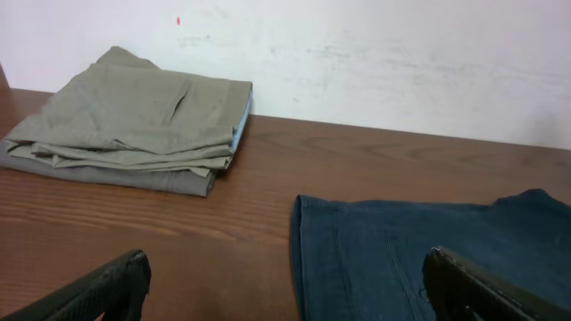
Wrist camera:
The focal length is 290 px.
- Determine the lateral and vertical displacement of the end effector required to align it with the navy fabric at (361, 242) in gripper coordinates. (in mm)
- 85 millimetres to the right / 158 millimetres down
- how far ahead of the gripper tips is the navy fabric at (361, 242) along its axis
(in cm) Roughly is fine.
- Approx. 19 centimetres
